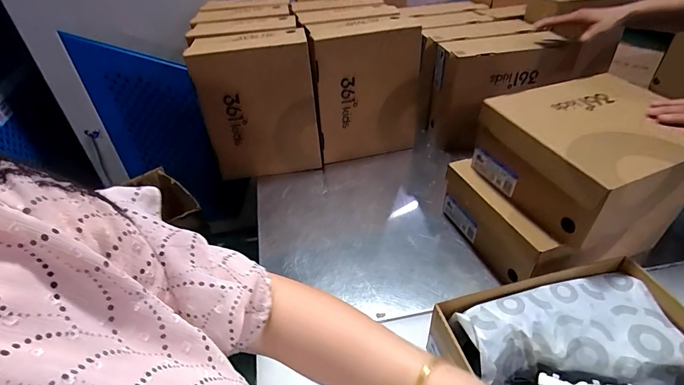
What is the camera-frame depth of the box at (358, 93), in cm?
92.1
